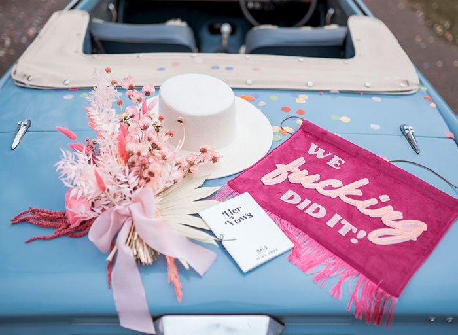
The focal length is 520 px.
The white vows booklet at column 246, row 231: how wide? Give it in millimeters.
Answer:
103 mm
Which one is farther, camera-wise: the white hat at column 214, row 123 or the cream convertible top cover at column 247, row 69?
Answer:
the cream convertible top cover
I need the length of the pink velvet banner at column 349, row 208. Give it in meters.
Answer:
0.391 m
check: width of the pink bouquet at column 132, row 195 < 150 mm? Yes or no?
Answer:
no
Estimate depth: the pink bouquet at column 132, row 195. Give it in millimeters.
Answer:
910 mm
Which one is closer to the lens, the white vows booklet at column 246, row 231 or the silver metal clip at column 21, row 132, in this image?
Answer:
the white vows booklet
